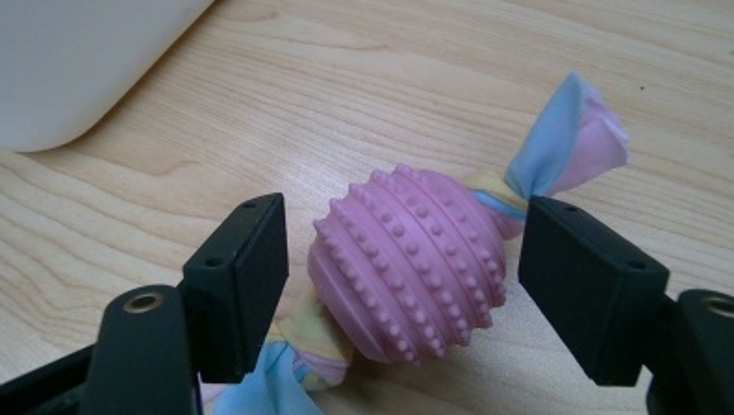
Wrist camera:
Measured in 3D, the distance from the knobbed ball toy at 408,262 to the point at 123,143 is 16cm.
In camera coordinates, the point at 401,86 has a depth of 19cm.
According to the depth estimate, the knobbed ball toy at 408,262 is 9cm from the camera.
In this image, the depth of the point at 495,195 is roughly 11cm.
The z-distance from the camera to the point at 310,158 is 17cm.
